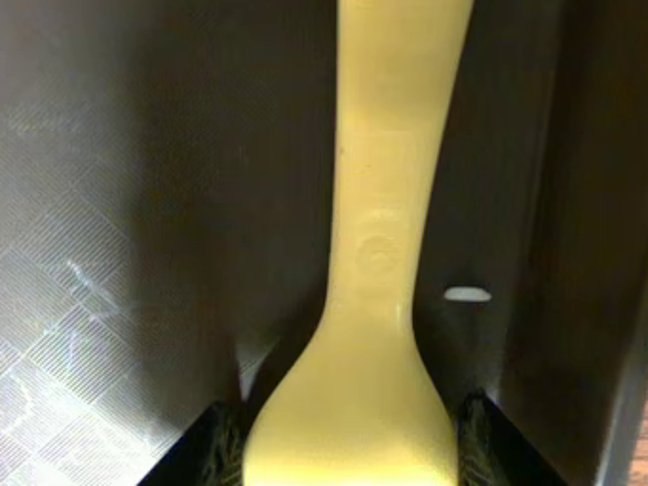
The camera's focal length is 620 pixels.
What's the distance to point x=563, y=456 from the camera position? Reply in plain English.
Seen from the camera, point x=563, y=456 lies at a depth of 3.8 inches.
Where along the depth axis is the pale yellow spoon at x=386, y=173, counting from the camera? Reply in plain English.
The distance between the camera and the pale yellow spoon at x=386, y=173 comes out to 3.0 inches.
